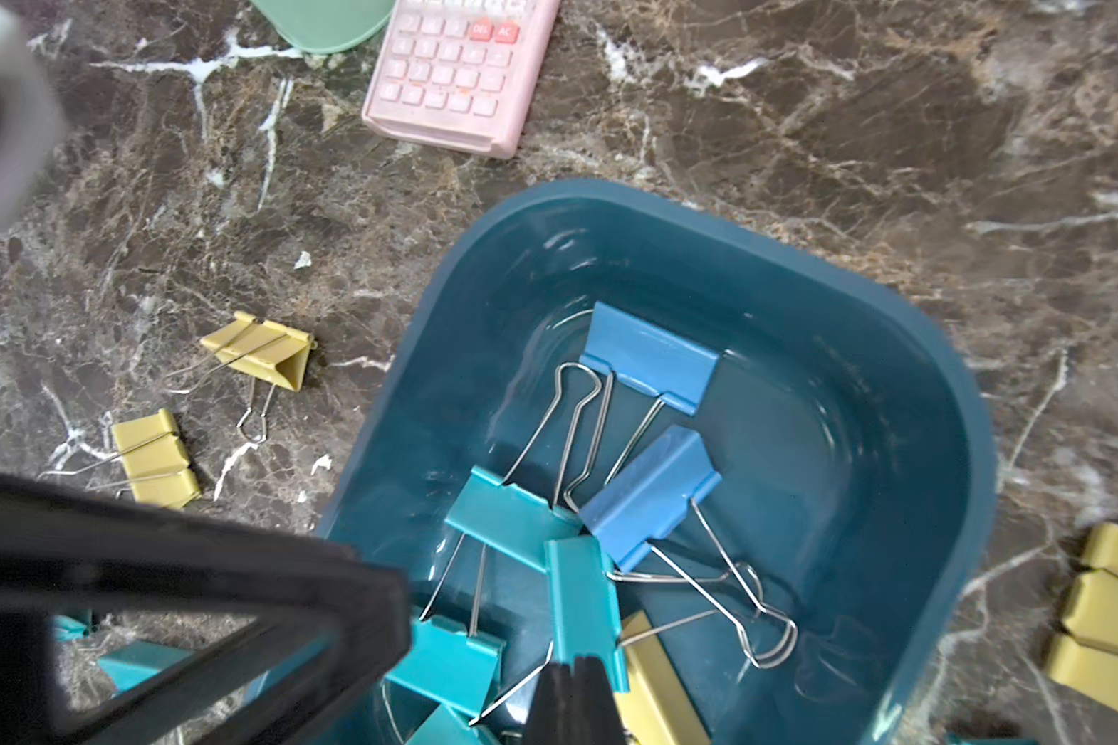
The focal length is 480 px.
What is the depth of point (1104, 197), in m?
0.17
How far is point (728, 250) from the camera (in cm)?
13.6
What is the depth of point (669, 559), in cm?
18.5
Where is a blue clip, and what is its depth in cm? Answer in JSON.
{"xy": [641, 506], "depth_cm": 17.6}
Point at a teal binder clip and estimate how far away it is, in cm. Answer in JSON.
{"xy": [584, 595], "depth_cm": 16.6}
